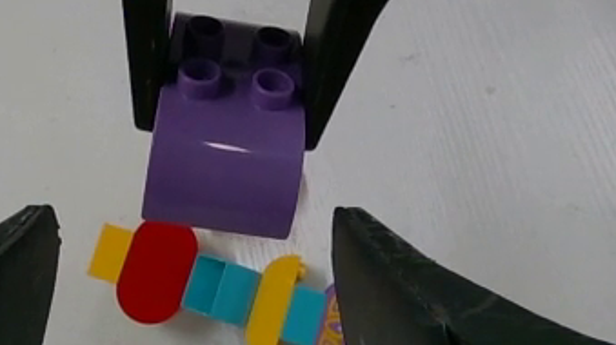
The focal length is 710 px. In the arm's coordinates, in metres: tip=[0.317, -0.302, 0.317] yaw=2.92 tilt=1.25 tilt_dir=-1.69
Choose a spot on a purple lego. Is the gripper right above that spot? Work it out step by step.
Purple lego: pixel (224, 169)
Spot straight below the gripper: (188, 221)
Gap right in the image ≈ 0.009 m
Gap up in the image ≈ 0.009 m
Image right, in the arm's axes = (cos(yaw), sin(yaw)) = (cos(2.92), sin(2.92)) = (-0.976, 0.220)
Image up, in the arm's axes = (-sin(yaw), cos(yaw)) = (-0.220, -0.976)
Move = gap right × image right + gap up × image up = 0.009 × (-0.976, 0.220) + 0.009 × (-0.220, -0.976) = (-0.011, -0.007) m
Target = tip + move = (0.317, -0.302) + (-0.011, -0.007) = (0.306, -0.309) m
Length of the move = √((-0.011)² + (-0.007)²) = 0.013 m
Lined up (within 0.02 m)? 0.013 < 0.02, so yes
